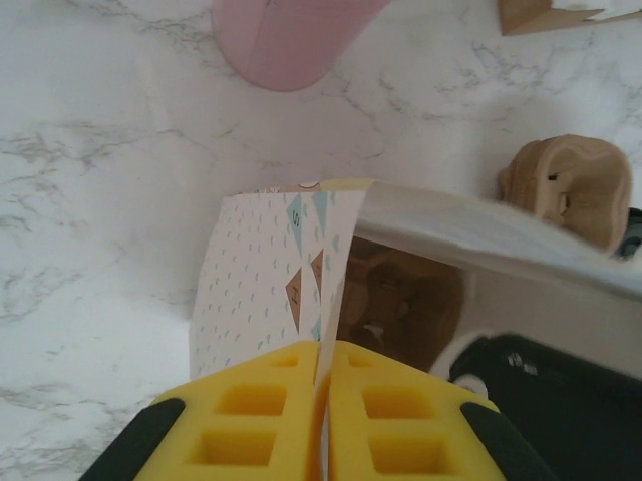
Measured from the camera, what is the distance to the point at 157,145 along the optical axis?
0.988 ft

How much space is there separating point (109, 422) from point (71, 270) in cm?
12.8

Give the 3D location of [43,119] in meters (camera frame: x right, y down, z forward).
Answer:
(-0.199, -0.086, 0.279)

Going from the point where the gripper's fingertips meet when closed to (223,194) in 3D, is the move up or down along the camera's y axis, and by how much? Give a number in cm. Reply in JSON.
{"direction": "up", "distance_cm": 6.6}

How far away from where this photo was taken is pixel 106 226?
0.298m

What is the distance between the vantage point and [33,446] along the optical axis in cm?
30.0

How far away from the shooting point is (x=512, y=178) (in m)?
0.340

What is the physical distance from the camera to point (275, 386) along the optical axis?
7.0cm

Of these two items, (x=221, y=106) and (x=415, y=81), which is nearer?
(x=221, y=106)

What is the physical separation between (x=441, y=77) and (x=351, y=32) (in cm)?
17.2

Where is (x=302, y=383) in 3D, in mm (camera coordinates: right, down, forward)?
(-3, 26, 70)

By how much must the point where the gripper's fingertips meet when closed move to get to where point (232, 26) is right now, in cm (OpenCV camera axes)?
(-5.7, -16.7, 15.5)

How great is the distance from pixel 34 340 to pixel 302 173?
244 millimetres

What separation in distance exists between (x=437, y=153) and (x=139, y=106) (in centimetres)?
25.8

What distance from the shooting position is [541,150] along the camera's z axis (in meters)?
0.316

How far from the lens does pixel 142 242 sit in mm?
306

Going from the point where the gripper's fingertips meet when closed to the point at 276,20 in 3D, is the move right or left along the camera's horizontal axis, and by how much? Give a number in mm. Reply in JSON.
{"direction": "left", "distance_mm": 23}

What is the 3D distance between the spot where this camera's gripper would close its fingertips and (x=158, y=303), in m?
0.255

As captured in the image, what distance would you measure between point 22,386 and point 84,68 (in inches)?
9.54

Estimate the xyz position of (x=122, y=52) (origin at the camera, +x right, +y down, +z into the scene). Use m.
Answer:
(-0.146, -0.139, 0.288)

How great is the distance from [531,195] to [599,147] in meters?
0.075

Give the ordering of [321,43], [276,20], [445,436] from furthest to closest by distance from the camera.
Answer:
[321,43]
[276,20]
[445,436]

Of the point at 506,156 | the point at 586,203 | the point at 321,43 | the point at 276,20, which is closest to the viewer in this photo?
the point at 276,20

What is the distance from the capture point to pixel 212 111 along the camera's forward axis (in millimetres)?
309

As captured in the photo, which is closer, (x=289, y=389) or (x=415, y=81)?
(x=289, y=389)

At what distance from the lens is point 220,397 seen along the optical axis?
0.067 meters

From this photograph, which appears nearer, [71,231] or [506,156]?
[71,231]
